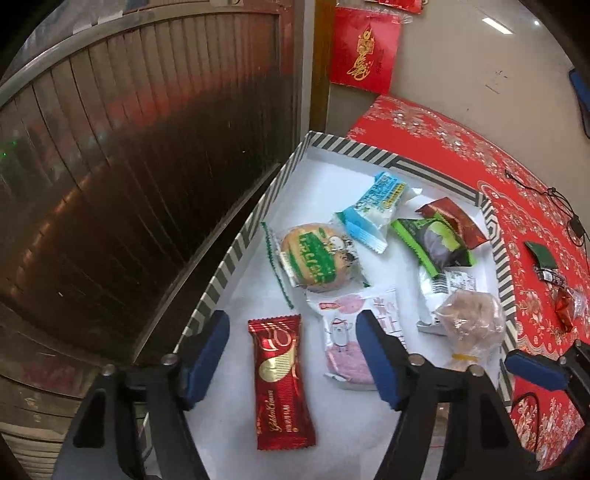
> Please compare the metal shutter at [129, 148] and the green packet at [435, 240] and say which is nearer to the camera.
green packet
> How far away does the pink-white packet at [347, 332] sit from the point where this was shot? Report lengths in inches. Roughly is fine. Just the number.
5
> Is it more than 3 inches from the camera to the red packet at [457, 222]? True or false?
true
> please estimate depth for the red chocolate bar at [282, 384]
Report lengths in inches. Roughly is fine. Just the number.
4
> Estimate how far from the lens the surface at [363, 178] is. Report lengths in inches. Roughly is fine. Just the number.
9
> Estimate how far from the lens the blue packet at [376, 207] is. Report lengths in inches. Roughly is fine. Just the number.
7
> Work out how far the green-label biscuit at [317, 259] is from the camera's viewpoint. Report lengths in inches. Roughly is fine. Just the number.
6
